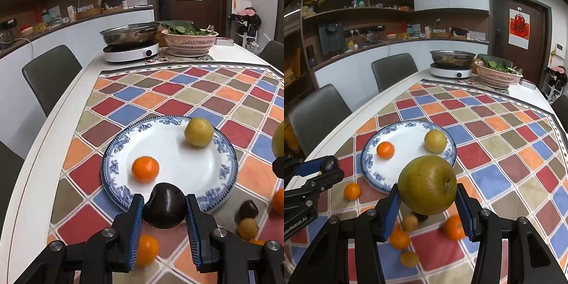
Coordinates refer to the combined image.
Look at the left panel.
[request] Do you know how wide the yellow-green fruit at pixel [198, 132] is?
1: 1.8 centimeters
2: 4.8 centimeters
3: 1.1 centimeters
4: 3.0 centimeters
[reply] 2
